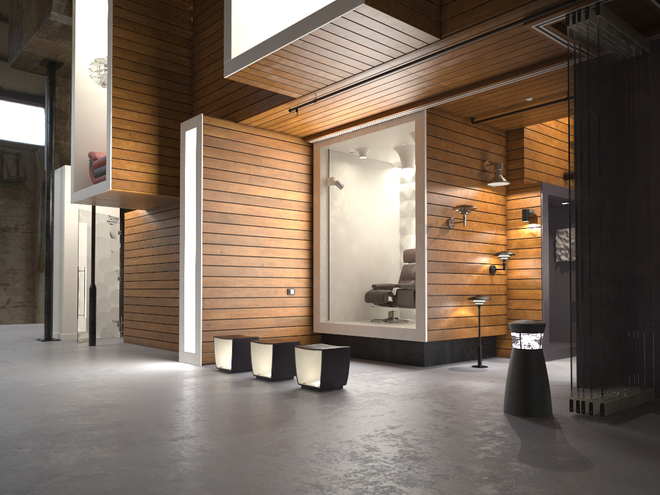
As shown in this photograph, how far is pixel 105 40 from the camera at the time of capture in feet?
29.1

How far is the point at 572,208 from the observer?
4254mm

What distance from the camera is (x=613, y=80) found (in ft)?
14.0

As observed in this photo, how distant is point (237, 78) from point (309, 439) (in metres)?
3.85

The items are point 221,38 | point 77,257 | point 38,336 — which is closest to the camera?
point 221,38

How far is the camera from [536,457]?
315 centimetres

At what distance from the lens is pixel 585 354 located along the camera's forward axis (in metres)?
4.17

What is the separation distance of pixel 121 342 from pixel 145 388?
5.04 metres

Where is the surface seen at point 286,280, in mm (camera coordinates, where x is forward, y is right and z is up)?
(7809, -595, -55)

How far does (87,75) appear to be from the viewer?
8.68 metres

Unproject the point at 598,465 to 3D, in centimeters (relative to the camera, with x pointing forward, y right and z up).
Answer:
(301, 142, -100)

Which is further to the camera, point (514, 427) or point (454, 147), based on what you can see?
point (454, 147)

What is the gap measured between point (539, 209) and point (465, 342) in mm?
1969

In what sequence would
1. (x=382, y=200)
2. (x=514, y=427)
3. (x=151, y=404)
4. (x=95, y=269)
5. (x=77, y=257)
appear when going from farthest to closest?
(x=77, y=257)
(x=95, y=269)
(x=382, y=200)
(x=151, y=404)
(x=514, y=427)

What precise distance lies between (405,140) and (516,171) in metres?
1.54

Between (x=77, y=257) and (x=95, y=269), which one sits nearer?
(x=95, y=269)

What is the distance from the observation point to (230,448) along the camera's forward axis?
3317 mm

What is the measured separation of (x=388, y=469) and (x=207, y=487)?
91 cm

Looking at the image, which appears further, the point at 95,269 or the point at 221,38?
the point at 95,269

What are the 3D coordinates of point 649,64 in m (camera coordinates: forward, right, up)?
(4.73, 2.65, 1.76)

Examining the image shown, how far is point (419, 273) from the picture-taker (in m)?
6.63

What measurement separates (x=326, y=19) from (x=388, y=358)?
13.7 feet

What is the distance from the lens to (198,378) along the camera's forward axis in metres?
5.93
